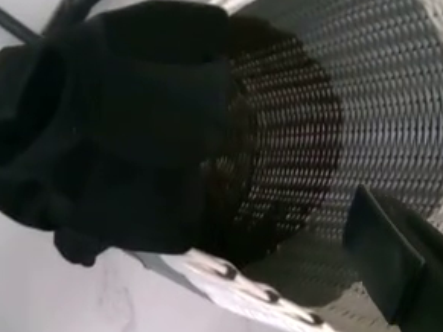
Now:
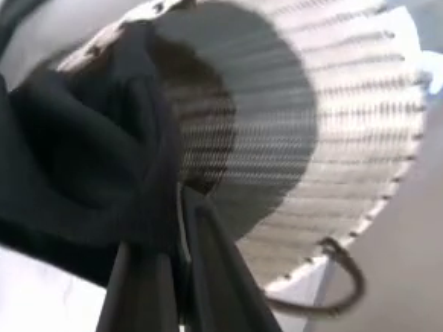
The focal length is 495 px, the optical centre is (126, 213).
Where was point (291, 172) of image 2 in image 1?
[423, 196]
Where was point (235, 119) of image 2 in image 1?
[342, 130]
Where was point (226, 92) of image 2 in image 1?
[333, 96]
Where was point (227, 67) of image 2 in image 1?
[340, 65]
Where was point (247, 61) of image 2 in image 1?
[371, 56]
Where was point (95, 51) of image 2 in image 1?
out of view
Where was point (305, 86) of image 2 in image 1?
out of view
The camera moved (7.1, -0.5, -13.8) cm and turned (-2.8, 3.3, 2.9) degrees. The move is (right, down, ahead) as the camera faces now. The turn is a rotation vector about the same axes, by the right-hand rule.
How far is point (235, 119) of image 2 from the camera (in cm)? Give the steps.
Match in image 1: (342, 130)
Lens distortion: small
Without the rotation = (342, 130) rotated by (2.8, -3.3, -2.9) degrees = (306, 97)
Disparity in x = 306 - 235 = 71 px
Pixels from centre = 306 - 126 = 180 px
Depth = (focal length · move right - pixels from centre · move ahead) / disparity = (495 · 7.1 - 180 · (-13.8)) / 71 = (3514.5 - (-2484)) / 71 = 5998.5 / 71 = 84.5 cm
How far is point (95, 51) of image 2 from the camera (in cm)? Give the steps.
Match in image 1: out of view, so can't triangulate
Estimated depth ≈ 39.4 cm
